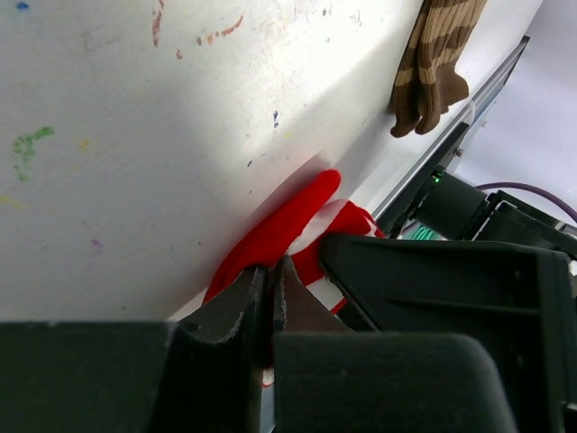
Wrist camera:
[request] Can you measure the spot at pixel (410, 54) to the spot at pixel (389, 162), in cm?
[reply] approx 10 centimetres
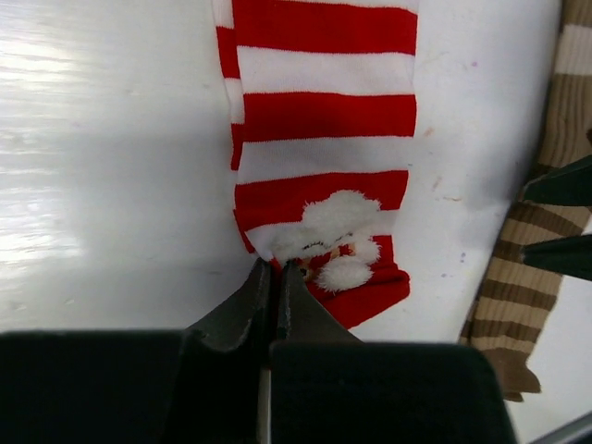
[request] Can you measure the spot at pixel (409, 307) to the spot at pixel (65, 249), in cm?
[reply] approx 17 centimetres
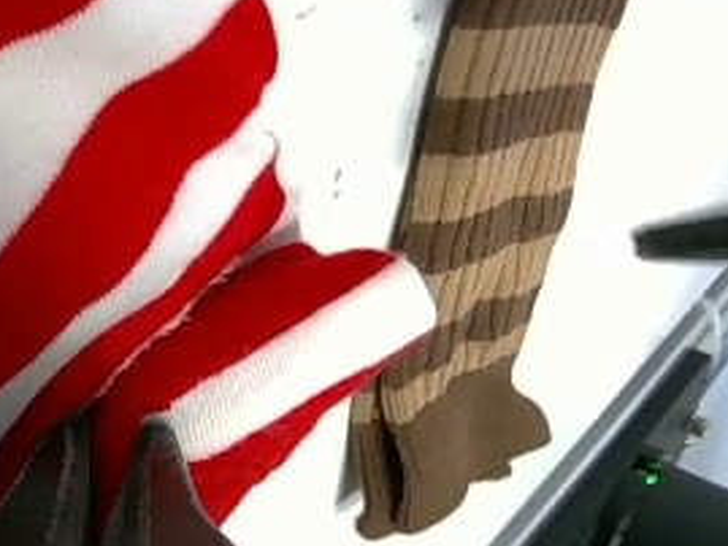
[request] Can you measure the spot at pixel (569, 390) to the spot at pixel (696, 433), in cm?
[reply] approx 19 centimetres
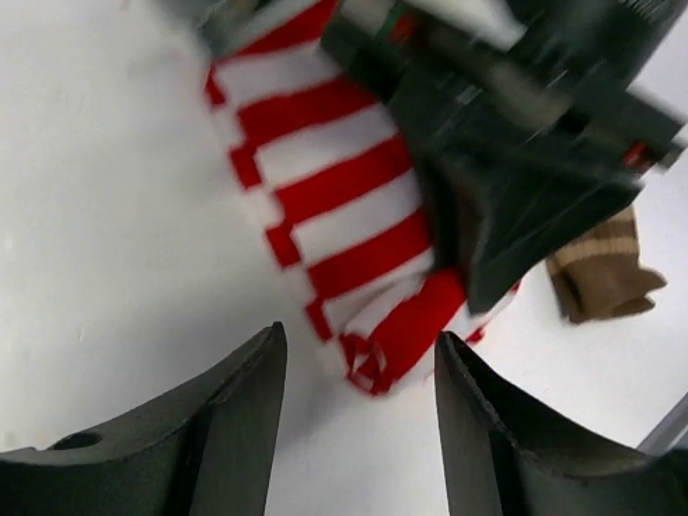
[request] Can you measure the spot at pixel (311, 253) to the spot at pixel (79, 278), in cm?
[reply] approx 8 centimetres
